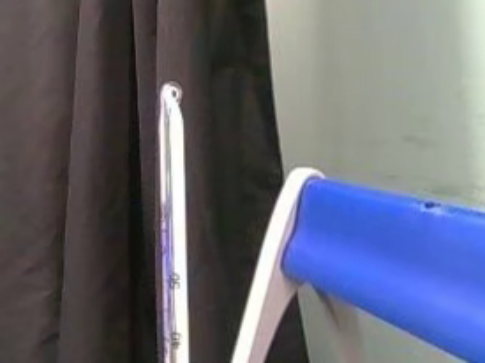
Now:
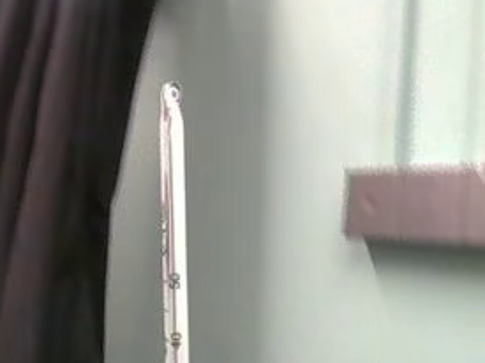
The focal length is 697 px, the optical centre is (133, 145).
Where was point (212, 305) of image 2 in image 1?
[400, 81]
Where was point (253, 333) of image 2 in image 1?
[457, 99]
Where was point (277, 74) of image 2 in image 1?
out of view
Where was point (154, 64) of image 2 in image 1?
out of view
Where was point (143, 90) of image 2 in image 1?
out of view
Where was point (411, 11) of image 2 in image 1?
out of view
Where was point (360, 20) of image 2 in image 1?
out of view
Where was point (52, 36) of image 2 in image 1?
out of view
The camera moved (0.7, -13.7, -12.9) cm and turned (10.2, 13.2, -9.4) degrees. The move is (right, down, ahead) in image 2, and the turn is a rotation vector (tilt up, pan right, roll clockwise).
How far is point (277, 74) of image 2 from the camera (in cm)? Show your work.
In image 1: out of view, so can't triangulate
Depth by eye ≈ 113.3 cm
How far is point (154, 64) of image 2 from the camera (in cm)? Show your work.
In image 1: out of view, so can't triangulate
Depth by eye ≈ 151.4 cm
